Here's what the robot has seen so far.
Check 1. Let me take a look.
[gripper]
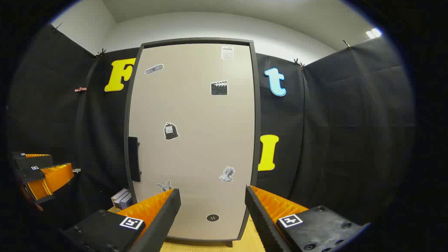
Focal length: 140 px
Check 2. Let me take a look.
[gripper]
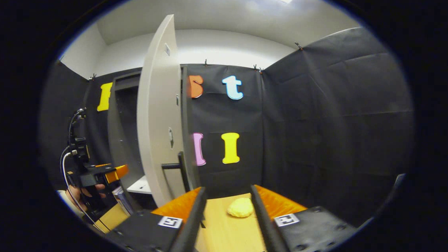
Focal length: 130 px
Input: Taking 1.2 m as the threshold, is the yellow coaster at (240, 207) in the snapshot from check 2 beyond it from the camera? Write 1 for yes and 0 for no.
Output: 0
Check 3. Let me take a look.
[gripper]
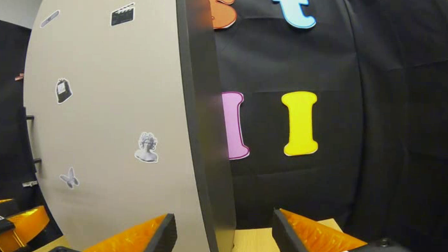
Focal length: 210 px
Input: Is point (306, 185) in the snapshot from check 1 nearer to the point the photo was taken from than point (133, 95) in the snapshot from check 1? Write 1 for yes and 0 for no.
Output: 0
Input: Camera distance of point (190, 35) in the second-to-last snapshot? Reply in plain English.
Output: I'd estimate 1.140 m.
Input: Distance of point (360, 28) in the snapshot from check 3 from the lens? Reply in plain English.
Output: It's 0.653 m away.
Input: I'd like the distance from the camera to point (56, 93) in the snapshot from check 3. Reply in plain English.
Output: About 0.267 m from the camera.
